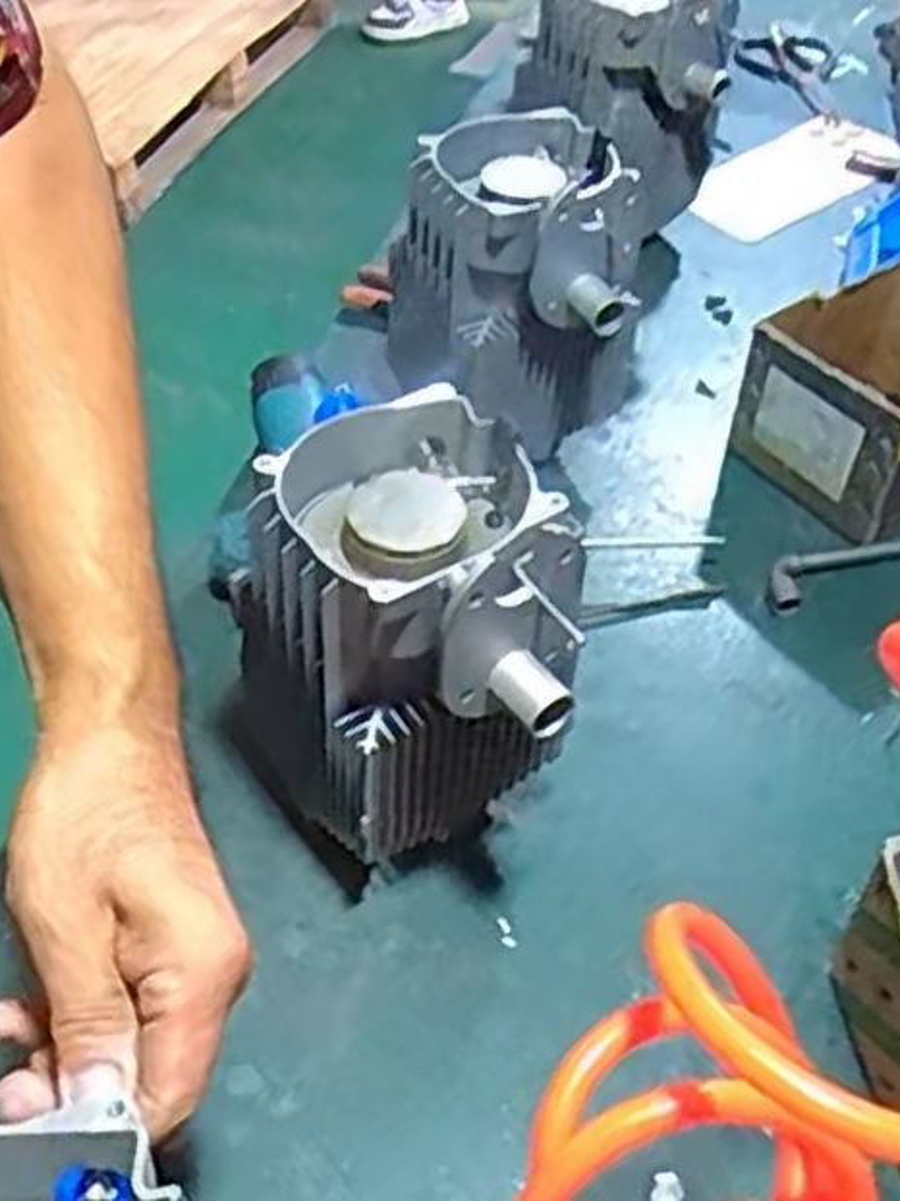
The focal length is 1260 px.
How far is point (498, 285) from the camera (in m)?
0.715
